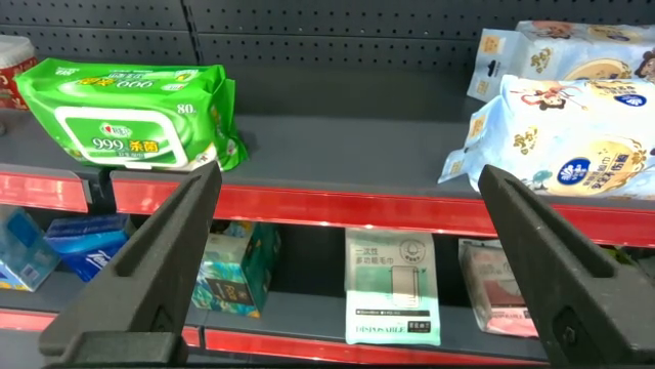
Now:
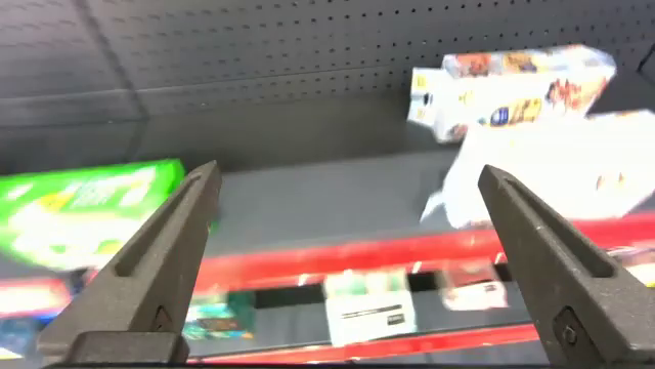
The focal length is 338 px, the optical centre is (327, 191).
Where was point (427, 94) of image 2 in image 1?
[493, 63]
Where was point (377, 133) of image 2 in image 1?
[431, 102]
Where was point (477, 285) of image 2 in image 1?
[514, 309]
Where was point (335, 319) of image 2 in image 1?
[352, 314]
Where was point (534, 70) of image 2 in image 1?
[626, 39]
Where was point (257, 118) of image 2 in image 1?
[308, 76]
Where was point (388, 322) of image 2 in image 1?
[409, 328]
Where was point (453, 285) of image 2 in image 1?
[489, 303]
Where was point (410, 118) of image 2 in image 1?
[471, 91]
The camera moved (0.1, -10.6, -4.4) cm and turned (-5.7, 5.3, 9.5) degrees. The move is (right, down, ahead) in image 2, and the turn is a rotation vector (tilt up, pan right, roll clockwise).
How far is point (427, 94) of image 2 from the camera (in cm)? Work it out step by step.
Same point in image 1: (493, 63)
Lens distortion: small
Corrected for the turn = (493, 63) rotated by (5.7, -5.3, -9.5) degrees = (437, 5)
Shift in y = 5 − 94 = -89 px
Pixels from centre = 5 − 191 = -186 px
Depth = (focal length × move down − pixels from centre × move ahead) ÷ shift = (338 × (-10.6) − (-186) × (-4.4)) ÷ (-89) = (-3582.8 − 818.4) ÷ (-89) = -4401.2 ÷ (-89) = 49.5 cm
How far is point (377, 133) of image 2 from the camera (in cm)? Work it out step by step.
Same point in image 1: (431, 102)
Lens distortion: small
Corrected for the turn = (431, 102) rotated by (5.7, -5.3, -9.5) degrees = (382, 54)
Shift in y = 54 − 133 = -79 px
Pixels from centre = 54 − 191 = -137 px
Depth = (focal length × move down − pixels from centre × move ahead) ÷ shift = (338 × (-10.6) − (-137) × (-4.4)) ÷ (-79) = (-3582.8 − 602.8) ÷ (-79) = -4185.6 ÷ (-79) = 53.0 cm
